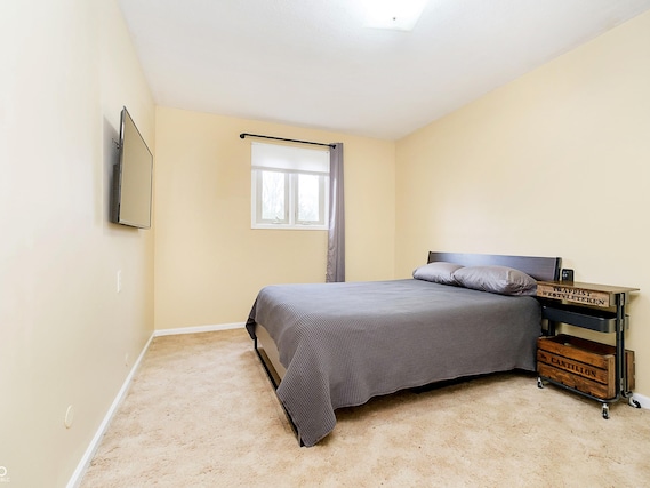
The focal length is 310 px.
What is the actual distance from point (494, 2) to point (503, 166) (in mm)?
1474

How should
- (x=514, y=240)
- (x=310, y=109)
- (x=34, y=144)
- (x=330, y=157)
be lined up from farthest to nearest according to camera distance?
(x=330, y=157) > (x=310, y=109) > (x=514, y=240) > (x=34, y=144)

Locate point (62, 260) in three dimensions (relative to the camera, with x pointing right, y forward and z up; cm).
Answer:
(-103, 128, -6)

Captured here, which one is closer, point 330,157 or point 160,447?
point 160,447

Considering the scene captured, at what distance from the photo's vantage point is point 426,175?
13.4 feet

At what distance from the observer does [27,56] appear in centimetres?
103

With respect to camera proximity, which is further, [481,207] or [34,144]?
[481,207]

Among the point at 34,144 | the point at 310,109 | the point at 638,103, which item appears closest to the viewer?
the point at 34,144

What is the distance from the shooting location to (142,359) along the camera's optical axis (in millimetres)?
2888

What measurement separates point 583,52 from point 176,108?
13.2 ft

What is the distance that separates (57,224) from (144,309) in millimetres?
2079

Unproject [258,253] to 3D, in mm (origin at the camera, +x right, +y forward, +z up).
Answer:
(-858, 4129, -119)

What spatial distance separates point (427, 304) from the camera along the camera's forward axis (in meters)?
2.22

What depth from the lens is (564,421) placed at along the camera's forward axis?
70.9 inches

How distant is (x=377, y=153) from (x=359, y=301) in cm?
304

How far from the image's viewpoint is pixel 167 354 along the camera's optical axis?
3.05 metres

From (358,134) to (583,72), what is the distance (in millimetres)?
2665

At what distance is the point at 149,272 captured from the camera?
10.9 ft

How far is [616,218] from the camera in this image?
2126 mm

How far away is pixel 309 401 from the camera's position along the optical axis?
1642 millimetres

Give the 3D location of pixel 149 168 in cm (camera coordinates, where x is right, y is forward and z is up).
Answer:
(-147, 269, 64)

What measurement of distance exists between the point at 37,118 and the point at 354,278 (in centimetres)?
387

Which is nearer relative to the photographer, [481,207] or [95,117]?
[95,117]
